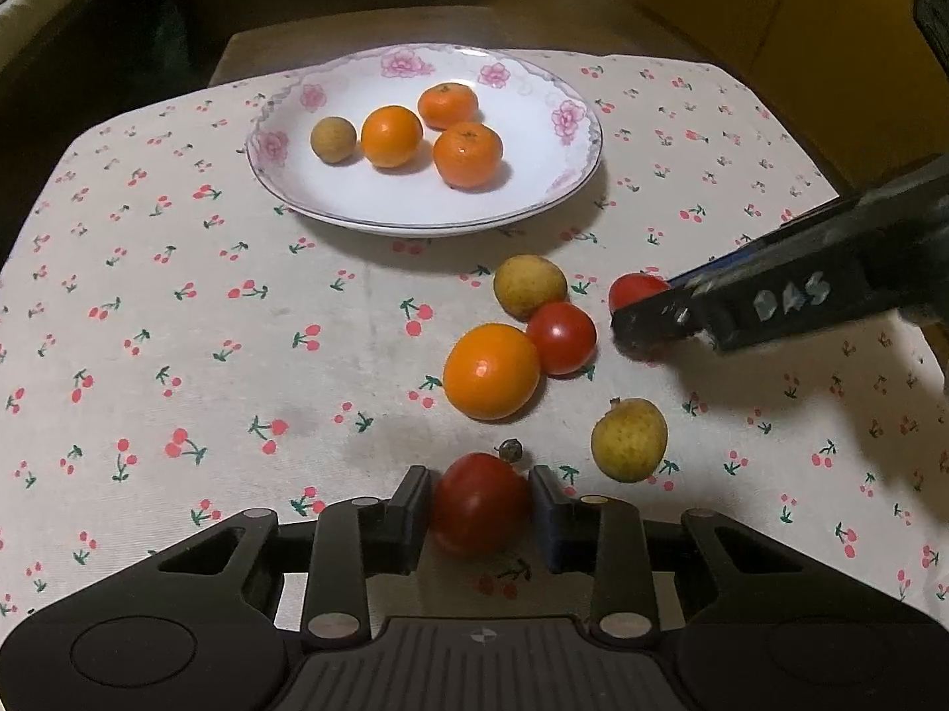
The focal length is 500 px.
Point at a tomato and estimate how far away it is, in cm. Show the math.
Position in the image: (562, 338)
Edges: (549, 303), (577, 370)
Apparent size = sqrt((577 - 549)^2 + (370 - 303)^2) = 73 px
True size ≈ 2.9 cm
Depth = focal length * true size / apparent size = 500 * 2.9 / 73 = 19.9 cm
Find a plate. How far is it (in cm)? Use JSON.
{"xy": [571, 118], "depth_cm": 25.8}
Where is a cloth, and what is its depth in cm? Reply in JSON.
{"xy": [153, 330], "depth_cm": 19.4}
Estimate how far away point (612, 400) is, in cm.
18.3
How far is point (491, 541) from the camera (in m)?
0.14
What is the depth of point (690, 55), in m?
0.83
